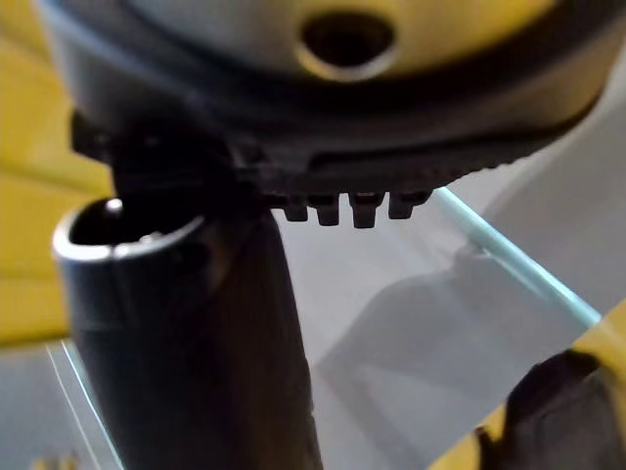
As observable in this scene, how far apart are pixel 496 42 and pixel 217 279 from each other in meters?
0.052

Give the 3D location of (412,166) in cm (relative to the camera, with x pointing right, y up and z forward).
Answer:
(2.0, 1.6, 6.3)

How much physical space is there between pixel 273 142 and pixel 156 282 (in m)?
0.030

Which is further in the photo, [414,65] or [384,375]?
[384,375]

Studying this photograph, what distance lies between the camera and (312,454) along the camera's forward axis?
82mm

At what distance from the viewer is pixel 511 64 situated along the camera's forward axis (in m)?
0.043

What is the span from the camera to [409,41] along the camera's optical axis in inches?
1.68

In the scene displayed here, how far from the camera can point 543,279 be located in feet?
2.490

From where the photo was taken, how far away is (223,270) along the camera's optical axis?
4.5cm

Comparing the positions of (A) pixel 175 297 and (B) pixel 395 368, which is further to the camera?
(B) pixel 395 368

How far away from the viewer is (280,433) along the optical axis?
61 millimetres

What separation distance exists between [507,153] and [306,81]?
42mm

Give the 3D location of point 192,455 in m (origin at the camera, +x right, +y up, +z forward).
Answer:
(-0.021, -0.035, 0.048)

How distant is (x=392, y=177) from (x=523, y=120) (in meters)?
0.025

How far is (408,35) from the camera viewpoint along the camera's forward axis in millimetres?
42

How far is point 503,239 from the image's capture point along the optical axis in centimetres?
79.2

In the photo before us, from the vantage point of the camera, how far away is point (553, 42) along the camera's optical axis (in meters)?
0.044

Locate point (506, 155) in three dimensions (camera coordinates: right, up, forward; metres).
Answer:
(0.038, 0.017, 0.060)

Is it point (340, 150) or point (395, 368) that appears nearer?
point (340, 150)

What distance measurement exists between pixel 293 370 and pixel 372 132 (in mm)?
50
